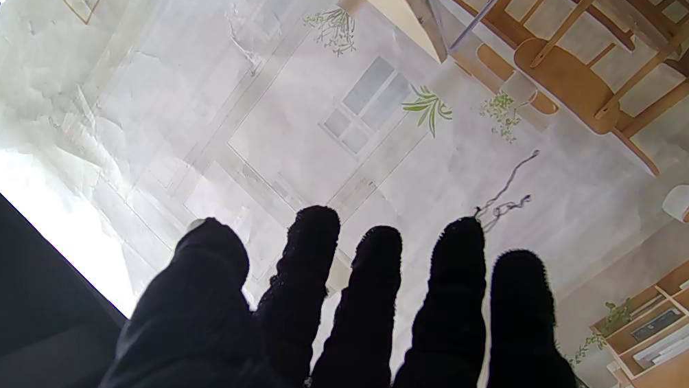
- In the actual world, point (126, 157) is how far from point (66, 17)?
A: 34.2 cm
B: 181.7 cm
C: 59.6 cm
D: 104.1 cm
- A
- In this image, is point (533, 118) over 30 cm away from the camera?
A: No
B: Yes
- B
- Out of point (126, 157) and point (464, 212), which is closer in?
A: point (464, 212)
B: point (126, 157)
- A
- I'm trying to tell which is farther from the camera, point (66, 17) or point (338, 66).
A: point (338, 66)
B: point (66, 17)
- B
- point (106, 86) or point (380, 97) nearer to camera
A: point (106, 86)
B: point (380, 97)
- B
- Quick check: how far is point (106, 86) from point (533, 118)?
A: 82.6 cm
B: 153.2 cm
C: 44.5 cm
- A
